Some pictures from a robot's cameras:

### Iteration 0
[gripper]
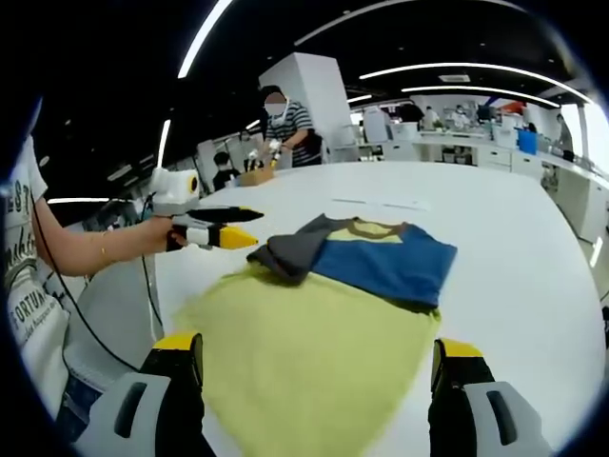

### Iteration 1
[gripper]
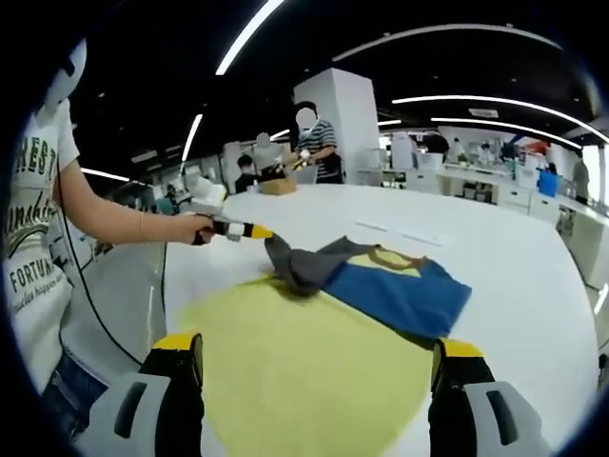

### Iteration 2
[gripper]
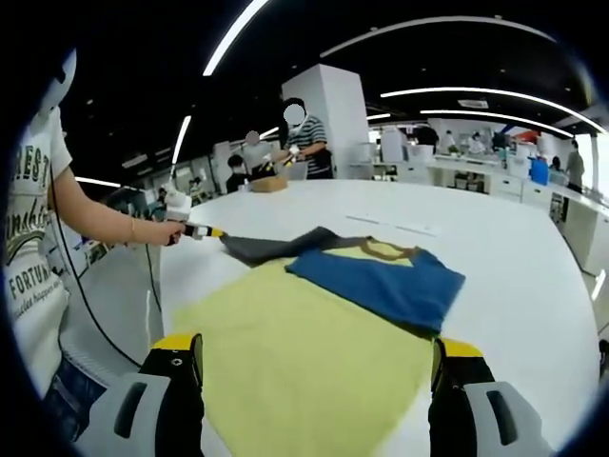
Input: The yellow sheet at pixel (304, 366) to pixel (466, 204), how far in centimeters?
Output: 74.1 centimeters
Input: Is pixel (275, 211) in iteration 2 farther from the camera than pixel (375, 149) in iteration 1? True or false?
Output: False
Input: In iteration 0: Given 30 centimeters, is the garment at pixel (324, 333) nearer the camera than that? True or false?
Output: True
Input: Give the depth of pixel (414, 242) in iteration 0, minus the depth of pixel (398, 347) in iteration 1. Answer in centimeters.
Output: 11.8 centimeters
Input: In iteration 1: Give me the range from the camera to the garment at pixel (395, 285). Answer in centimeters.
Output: 29.7 centimeters
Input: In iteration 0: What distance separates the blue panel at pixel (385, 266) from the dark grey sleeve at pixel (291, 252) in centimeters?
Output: 15.8 centimeters
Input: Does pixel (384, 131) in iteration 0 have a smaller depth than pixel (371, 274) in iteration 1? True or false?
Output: False
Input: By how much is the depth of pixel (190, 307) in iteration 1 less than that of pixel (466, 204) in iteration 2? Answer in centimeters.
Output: 25.8 centimeters
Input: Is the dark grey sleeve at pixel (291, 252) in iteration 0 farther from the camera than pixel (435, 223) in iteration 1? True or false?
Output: False
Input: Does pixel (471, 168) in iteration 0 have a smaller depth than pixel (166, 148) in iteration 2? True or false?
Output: True
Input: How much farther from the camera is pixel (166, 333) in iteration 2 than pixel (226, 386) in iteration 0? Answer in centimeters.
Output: 8.2 centimeters
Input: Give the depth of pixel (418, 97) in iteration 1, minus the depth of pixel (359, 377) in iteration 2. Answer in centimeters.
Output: 341.7 centimeters
